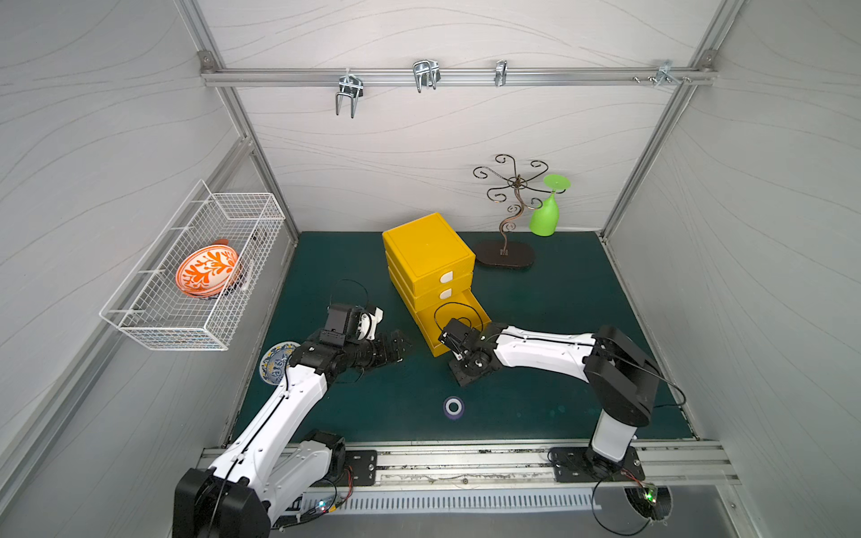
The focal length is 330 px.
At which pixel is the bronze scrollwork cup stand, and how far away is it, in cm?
(501, 253), 115.8 cm
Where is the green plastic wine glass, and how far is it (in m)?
(543, 220), 0.976 m
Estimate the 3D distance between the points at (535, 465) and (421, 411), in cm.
29.4
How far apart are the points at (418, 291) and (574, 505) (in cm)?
58.9
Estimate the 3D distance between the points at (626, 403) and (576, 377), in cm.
8.2
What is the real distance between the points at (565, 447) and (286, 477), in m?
0.605
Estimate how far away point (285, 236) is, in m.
1.235
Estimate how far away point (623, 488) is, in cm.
72.7
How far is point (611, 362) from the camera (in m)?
0.473
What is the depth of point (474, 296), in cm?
99.0
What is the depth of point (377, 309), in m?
0.785
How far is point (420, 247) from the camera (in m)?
0.901
